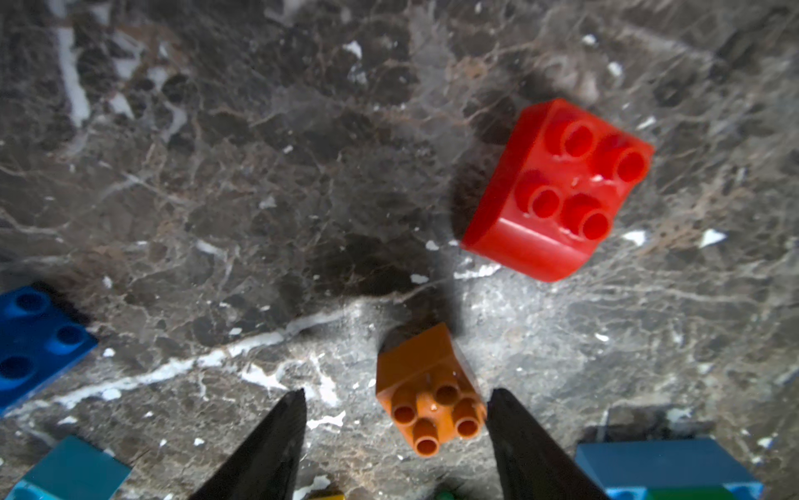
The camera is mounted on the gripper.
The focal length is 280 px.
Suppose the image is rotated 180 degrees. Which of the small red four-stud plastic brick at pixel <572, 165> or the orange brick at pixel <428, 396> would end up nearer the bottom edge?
The small red four-stud plastic brick

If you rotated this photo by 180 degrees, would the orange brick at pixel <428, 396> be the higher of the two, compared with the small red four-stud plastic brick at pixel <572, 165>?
Yes

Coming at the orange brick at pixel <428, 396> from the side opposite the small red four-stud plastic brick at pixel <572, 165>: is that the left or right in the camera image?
Left

